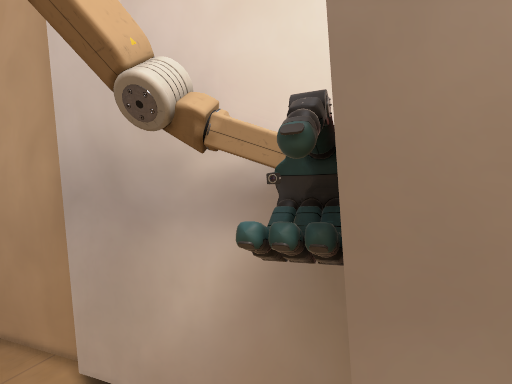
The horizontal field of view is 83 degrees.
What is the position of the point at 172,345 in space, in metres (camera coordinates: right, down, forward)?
(-0.203, 0.372, 0.696)

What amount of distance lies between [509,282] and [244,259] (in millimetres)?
487

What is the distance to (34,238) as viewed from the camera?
3.340ft

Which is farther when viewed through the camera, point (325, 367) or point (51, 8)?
point (325, 367)

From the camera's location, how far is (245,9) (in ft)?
1.86

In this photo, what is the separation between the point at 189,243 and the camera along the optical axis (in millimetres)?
658

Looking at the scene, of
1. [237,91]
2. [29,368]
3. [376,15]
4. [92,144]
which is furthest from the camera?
[29,368]

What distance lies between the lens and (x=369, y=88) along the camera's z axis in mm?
171

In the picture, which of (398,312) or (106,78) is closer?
(398,312)

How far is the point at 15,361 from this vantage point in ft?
3.22

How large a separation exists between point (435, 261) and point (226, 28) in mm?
589

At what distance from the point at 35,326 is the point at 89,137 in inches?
30.56

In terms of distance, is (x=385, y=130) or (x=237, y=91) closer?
(x=385, y=130)

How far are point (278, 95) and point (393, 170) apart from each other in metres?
0.42

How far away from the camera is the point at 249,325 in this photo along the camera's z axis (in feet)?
1.98

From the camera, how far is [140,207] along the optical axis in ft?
2.35

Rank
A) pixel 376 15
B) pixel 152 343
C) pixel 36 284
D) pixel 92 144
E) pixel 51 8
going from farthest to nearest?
pixel 36 284 > pixel 92 144 > pixel 152 343 > pixel 51 8 > pixel 376 15

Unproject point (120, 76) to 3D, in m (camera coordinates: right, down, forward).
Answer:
(-0.202, -0.173, 0.429)

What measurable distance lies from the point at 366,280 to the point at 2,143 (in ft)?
4.50

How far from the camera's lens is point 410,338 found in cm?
16.9

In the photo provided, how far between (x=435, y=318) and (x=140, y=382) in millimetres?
829

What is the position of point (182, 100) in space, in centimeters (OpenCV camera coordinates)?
(-11.7, -14.5, 45.6)

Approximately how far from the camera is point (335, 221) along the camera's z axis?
288 millimetres
